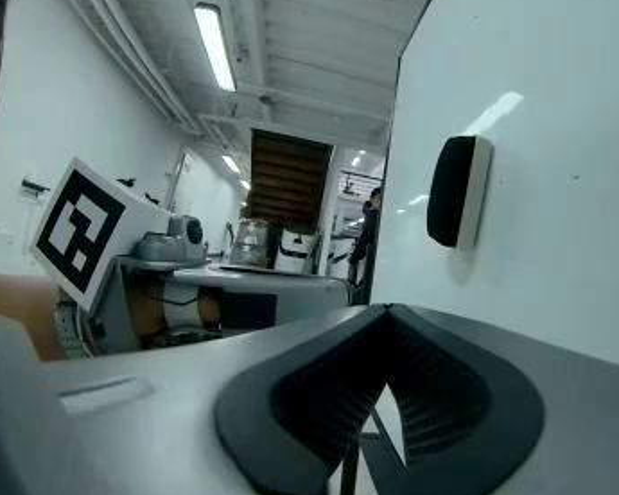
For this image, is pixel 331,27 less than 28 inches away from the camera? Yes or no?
no
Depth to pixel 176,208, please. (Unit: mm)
approximately 4504 millimeters
